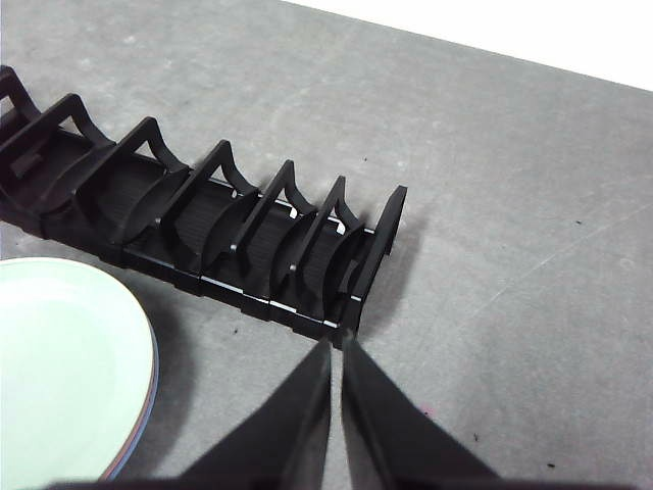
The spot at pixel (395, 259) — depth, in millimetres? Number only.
424
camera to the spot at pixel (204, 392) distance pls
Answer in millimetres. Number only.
338
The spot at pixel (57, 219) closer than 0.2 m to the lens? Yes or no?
no
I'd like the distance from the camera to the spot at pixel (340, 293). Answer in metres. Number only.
0.38
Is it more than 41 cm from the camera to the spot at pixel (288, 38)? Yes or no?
yes
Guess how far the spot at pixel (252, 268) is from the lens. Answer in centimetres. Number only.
37
